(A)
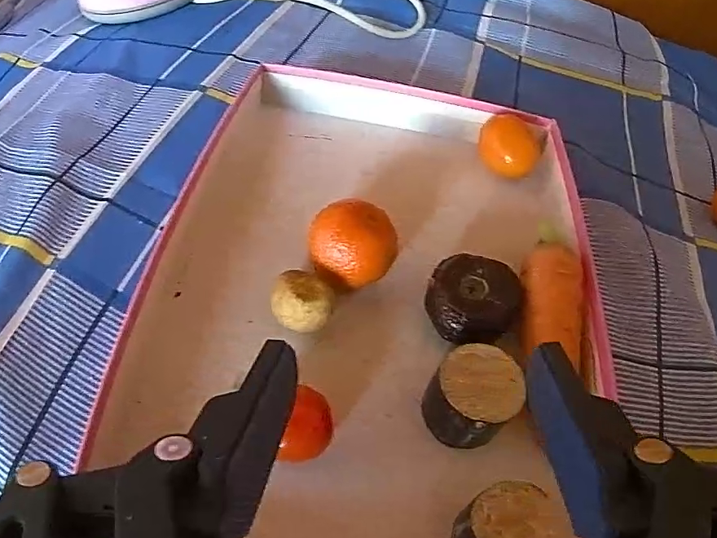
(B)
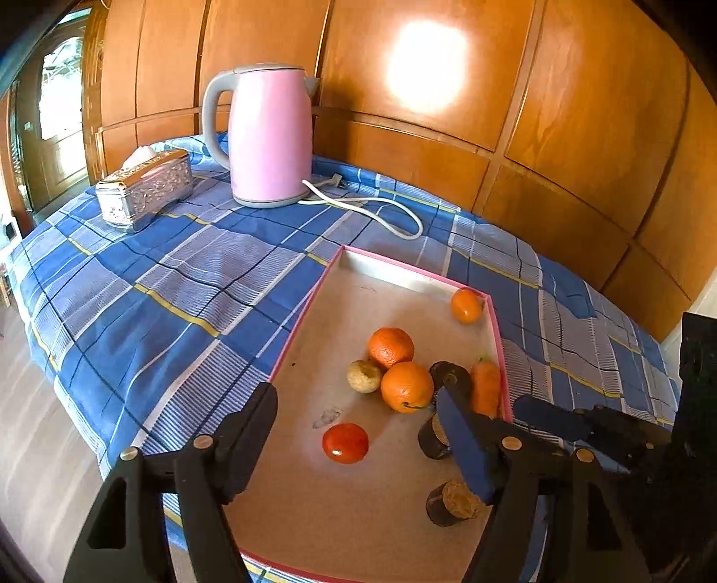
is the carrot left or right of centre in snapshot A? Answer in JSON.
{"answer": "right"}
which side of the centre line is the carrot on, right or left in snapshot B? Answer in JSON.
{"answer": "right"}
